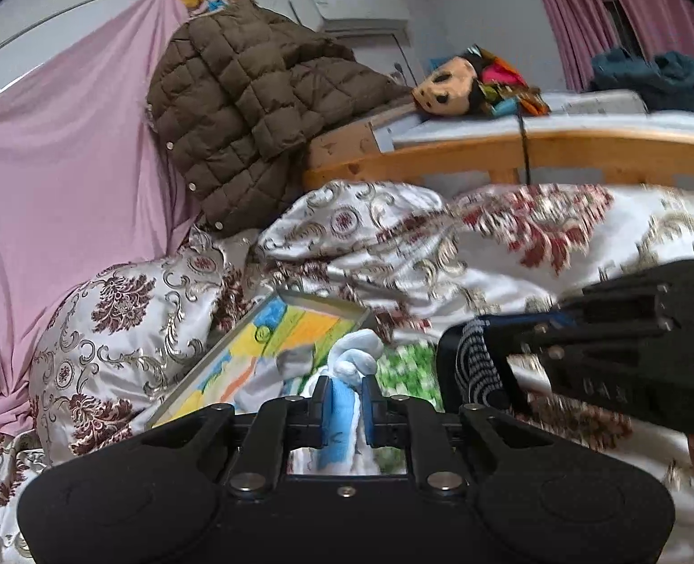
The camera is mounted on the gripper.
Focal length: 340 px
Question: depth from camera for pixel (208, 40)
Answer: 24.1 inches

Question: depth from camera for pixel (373, 287)
Answer: 19.1 inches

Question: depth from camera for pixel (519, 63)
Answer: 74.6 inches

